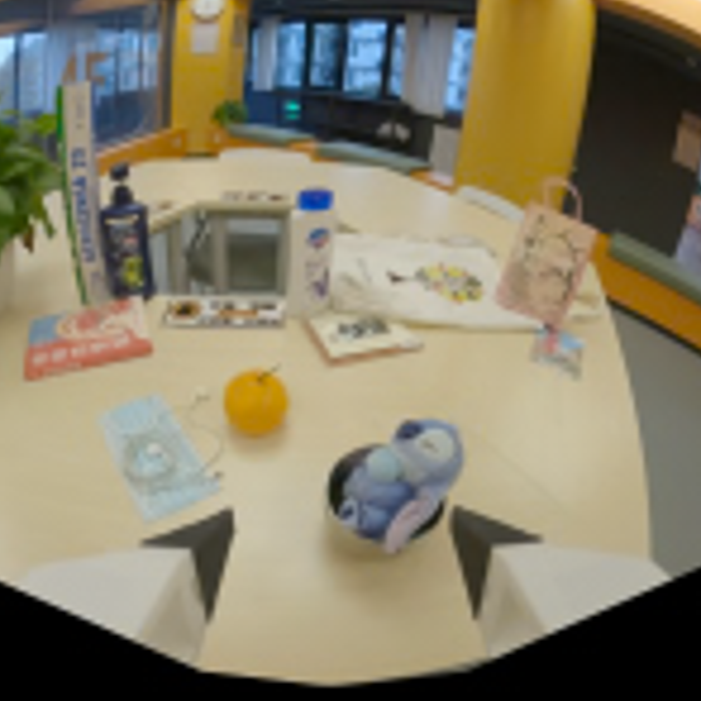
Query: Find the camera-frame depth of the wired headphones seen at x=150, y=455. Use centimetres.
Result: 40.9cm
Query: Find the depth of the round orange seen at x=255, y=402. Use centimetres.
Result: 43.6cm
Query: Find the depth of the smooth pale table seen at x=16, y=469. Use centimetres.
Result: 34.8cm
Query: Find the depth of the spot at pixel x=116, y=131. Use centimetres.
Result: 351.7cm
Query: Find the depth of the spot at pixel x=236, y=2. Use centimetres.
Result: 338.0cm
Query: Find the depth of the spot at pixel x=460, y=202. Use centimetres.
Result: 135.4cm
